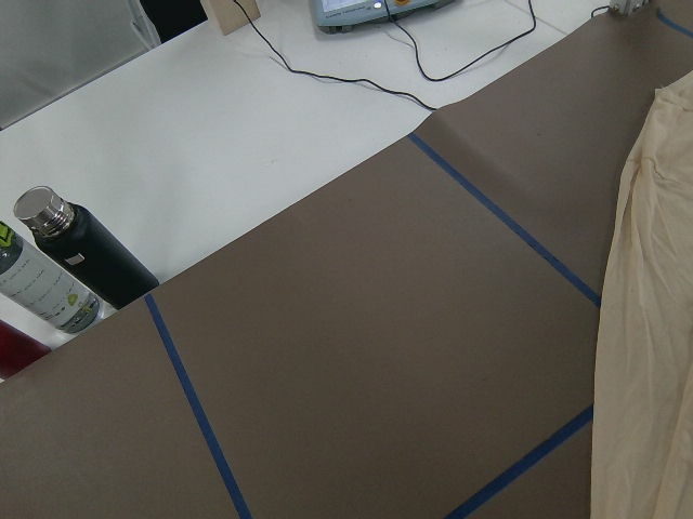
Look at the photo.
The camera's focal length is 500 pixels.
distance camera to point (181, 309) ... 0.603 meters.
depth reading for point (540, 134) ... 0.644 meters.
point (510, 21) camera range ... 0.942 meters.
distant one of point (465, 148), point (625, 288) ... Point (465, 148).
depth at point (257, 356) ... 0.553 meters.
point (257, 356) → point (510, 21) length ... 0.790 meters.
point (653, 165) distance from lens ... 0.576 meters.
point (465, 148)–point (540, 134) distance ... 0.096 meters.
